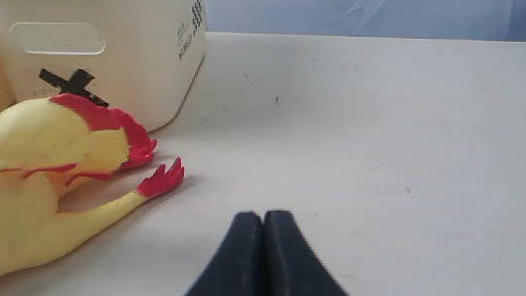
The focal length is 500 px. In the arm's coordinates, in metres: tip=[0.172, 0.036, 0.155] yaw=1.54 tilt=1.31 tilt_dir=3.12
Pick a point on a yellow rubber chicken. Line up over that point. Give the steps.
Yellow rubber chicken: at (6, 169)
Going straight down, the gripper lands: below the image
Offset right in the image ~ -0.155 m
Offset up in the image ~ 0.148 m
Image right, in the arm's axes = (cos(yaw), sin(yaw)) = (cos(1.54), sin(1.54)) = (0.031, 1.000)
Image up, in the arm's axes = (-sin(yaw), cos(yaw)) = (-1.000, 0.031)
Move = offset right * image right + offset up * image up = -0.155 * (0.031, 1.000) + 0.148 * (-1.000, 0.031) = (-0.153, -0.150) m
New position = tip + move = (0.172, 0.036) + (-0.153, -0.150) = (0.019, -0.114) m
Distance to move = sqrt((-0.153)**2 + (-0.150)**2) = 0.214 m
Lined up before the move (within 0.02 m)? 0.214 >= 0.02, so no
